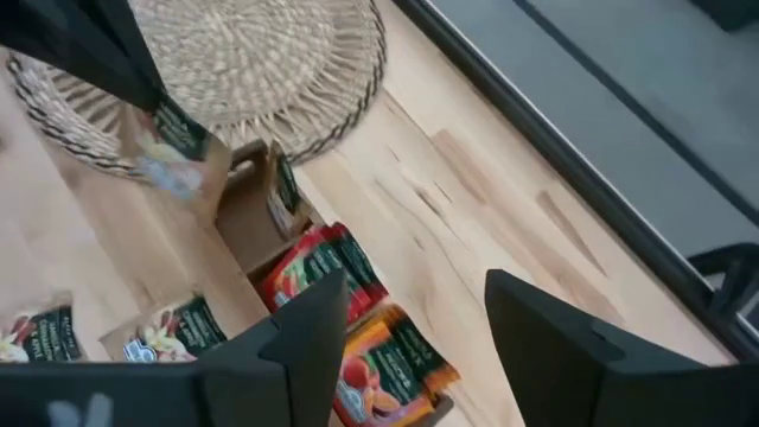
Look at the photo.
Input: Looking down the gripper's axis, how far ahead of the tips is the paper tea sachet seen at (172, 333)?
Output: Something like 14.6 centimetres.
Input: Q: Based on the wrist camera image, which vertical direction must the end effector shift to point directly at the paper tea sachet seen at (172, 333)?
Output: I'd say down.
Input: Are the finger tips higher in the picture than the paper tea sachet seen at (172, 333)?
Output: Yes.
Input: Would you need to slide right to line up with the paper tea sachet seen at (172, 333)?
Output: No.
